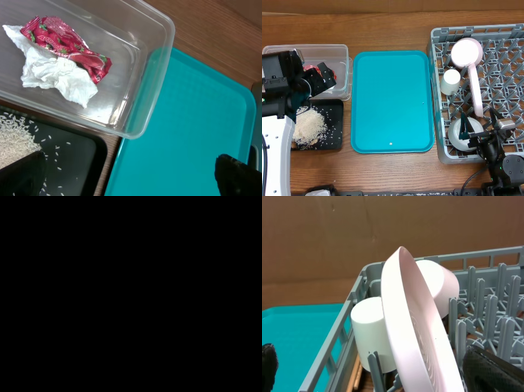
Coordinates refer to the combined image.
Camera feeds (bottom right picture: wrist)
<question>What is the distance between the camera and the white bowl @ x=440, y=280? Roughly is fine.</question>
<answer>It's 12 in away.</answer>
<question>What is the distance between the camera and the small white cup @ x=370, y=328? Roughly is fine.</question>
<answer>It's 10 in away.</answer>
<question>Exercise: find the lateral displacement from the fingertips to the white bowl @ x=440, y=280. Roughly is fine.</question>
<answer>That's 4 in right.</answer>
